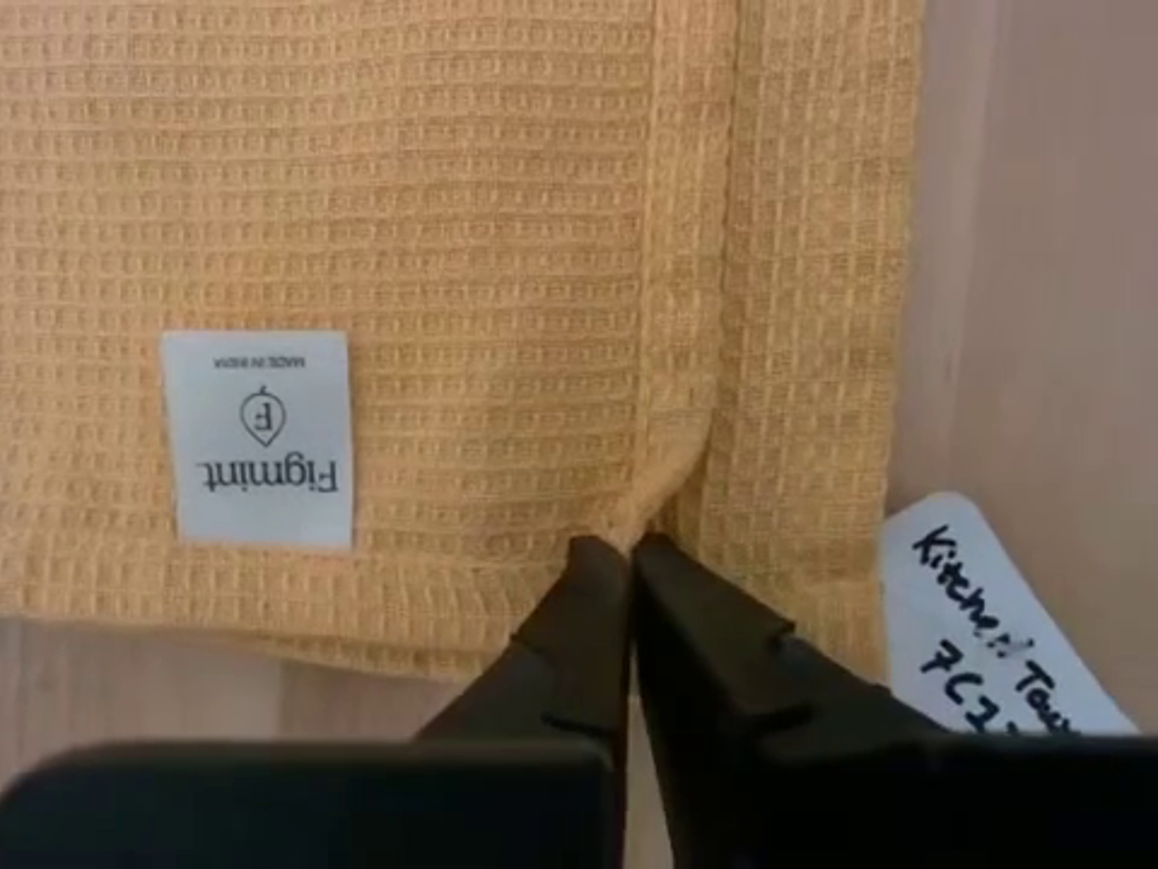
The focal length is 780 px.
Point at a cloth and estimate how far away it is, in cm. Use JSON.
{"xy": [565, 191], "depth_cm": 11.3}
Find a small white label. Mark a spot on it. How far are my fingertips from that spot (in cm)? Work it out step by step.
Where the fingertips would meet: pixel (619, 579), depth ≈ 11.0 cm
Small white label: pixel (259, 401), depth ≈ 11.8 cm
Forward = object depth - fingertip depth = 11.8 - 11.0 = 0.8 cm
Right of the fingertips ≈ -5.3 cm
Down from the fingertips ≈ -2.5 cm
Total distance = √(forward² + right² + down²) = √(0.8² + (-5.3)² + (-2.5)²) = 5.9 cm
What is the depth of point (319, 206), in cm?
11.6
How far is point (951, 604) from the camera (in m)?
0.112
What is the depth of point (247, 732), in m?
0.123
